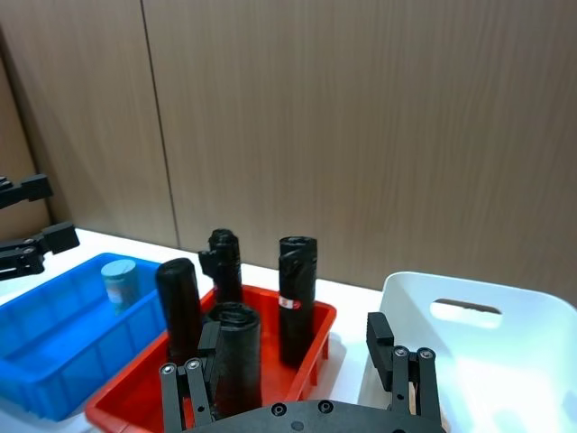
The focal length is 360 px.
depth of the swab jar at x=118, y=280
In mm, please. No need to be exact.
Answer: Roughly 516mm.
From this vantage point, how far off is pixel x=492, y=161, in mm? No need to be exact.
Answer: Looks like 472mm.
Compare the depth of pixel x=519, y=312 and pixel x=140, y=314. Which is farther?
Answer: It's pixel x=140, y=314.
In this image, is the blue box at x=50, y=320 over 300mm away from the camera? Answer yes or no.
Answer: yes
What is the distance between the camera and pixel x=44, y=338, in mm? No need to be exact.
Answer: 504mm.
